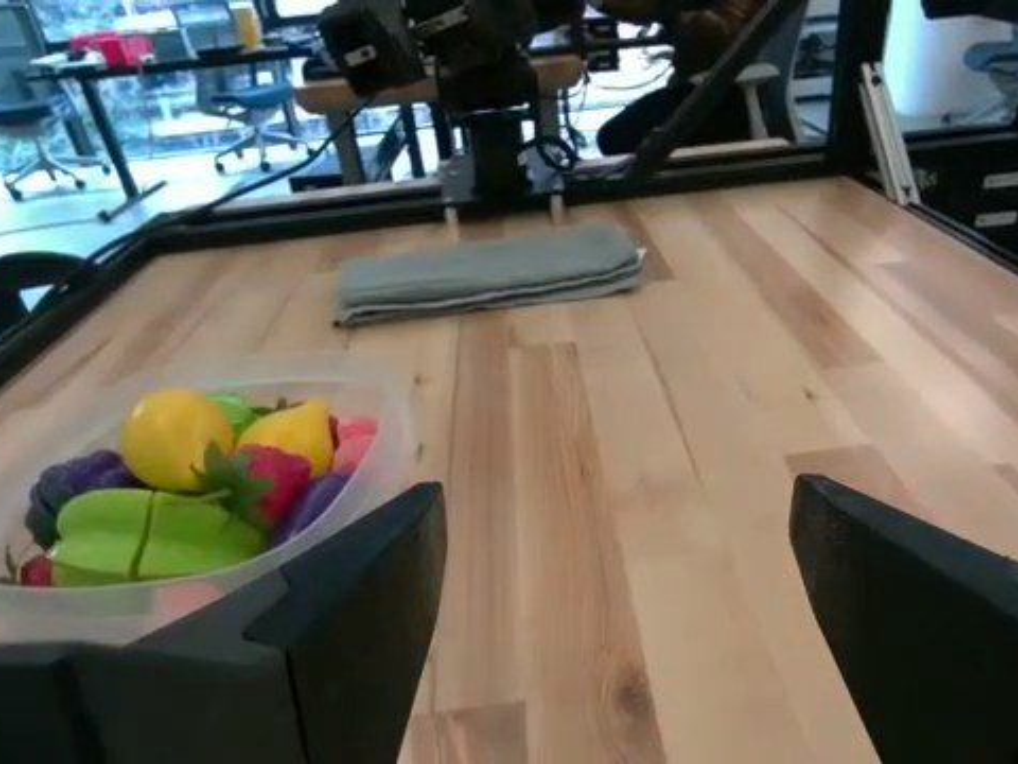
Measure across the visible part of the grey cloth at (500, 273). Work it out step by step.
Real size ~ 23.3 cm
Endpoints: (340, 298), (640, 253)
Size in pixels = sqrt((640 - 340)**2 + (298 - 253)**2) = 303 px
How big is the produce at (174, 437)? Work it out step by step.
Real size ~ 4.2 cm
Endpoints: (140, 479), (208, 398)
Size in pixels = sqrt((208 - 140)**2 + (479 - 398)**2) = 106 px
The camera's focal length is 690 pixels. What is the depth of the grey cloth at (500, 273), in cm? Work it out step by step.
Depth = focal length * real size / size in pixels = 690 * 23.3 / 303 = 53.1 cm
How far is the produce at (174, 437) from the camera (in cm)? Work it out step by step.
Depth = focal length * real size / size in pixels = 690 * 4.2 / 106 = 27.3 cm
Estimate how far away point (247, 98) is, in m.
3.744
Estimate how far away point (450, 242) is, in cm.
65.4
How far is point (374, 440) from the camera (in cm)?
32.5
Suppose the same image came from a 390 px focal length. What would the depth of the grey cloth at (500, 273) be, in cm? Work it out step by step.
Depth = focal length * real size / size in pixels = 390 * 23.3 / 303 = 30.0 cm
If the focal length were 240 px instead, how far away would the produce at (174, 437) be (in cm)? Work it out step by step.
Depth = focal length * real size / size in pixels = 240 * 4.2 / 106 = 9.5 cm
